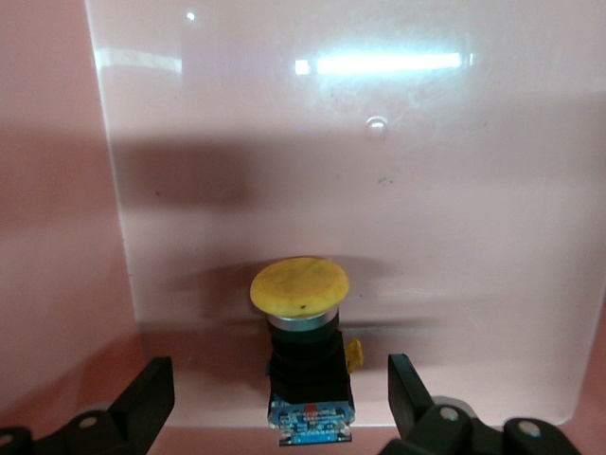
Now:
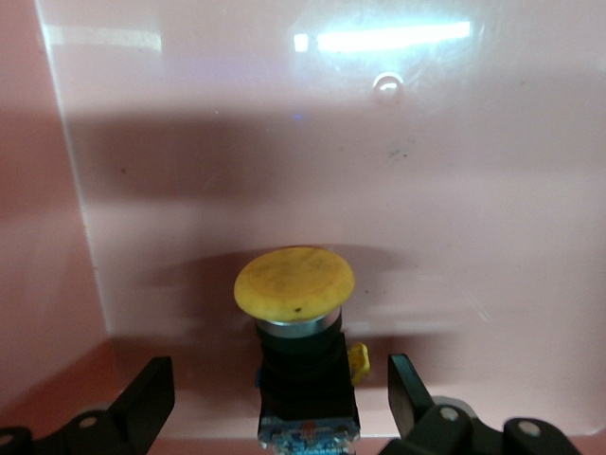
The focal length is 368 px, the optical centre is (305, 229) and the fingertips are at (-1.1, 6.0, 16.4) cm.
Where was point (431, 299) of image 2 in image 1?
[415, 301]
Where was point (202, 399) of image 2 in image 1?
[218, 389]
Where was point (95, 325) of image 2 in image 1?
[128, 325]
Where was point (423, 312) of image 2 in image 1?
[409, 312]
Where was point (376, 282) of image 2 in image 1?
[368, 287]
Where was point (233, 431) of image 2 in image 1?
[245, 419]
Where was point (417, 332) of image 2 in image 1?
[403, 329]
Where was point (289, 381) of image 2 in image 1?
[296, 368]
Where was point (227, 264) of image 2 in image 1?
[243, 272]
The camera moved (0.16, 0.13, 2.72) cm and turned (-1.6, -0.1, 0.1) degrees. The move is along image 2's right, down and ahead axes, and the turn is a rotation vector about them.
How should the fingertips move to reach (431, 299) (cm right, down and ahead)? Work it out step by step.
Match in image 1: (415, 301)
Lens distortion: small
Without the rotation = (415, 301) rotated by (1.6, 0.1, -0.1) degrees = (415, 290)
Parallax in x = 415 - 431 = -16 px
Pixels from centre = 415 - 305 = 110 px
Depth = (focal length * move right - pixels from centre * move ahead) / parallax = (368 * 0.16 - 110 * 2.72) / (-16) = (58.88 - 299.2) / (-16) = -240.32 / (-16) = 15.0 cm
Right of the camera = (x - centre x) * depth / focal length = (431 - 305) * 15.0 / 368 = 5.1 cm
Down from the camera = (y - centre y) * depth / focal length = (299 - 229) * 15.0 / 368 = 2.9 cm
Offset = (right, down, depth) - fingertips = (5.1, 2.9, 15.0) - (-1.1, 6.0, 16.4) = (6.2, -3.1, -1.4) cm
Between the fingers? no
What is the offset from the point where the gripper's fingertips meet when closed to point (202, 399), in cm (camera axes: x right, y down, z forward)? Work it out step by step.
Match in image 1: (218, 389)
Lens distortion: small
Without the rotation = (218, 389) rotated by (1.6, 0.1, -0.1) degrees = (220, 377)
Parallax in y = 377 - 399 = -22 px
Pixels from centre = 377 - 229 = 148 px
Depth = (focal length * move down - pixels from centre * move ahead) / parallax = (368 * 0.13 - 148 * 2.72) / (-22) = (47.84 - 402.56) / (-22) = -354.72 / (-22) = 16.1 cm
Right of the camera = (x - centre x) * depth / focal length = (202 - 305) * 16.1 / 368 = -4.5 cm
Down from the camera = (y - centre y) * depth / focal length = (399 - 229) * 16.1 / 368 = 7.4 cm
Offset = (right, down, depth) - fingertips = (-4.5, 7.4, 16.1) - (-1.1, 6.0, 16.4) = (-3.4, 1.4, -0.3) cm
Between the fingers? maybe
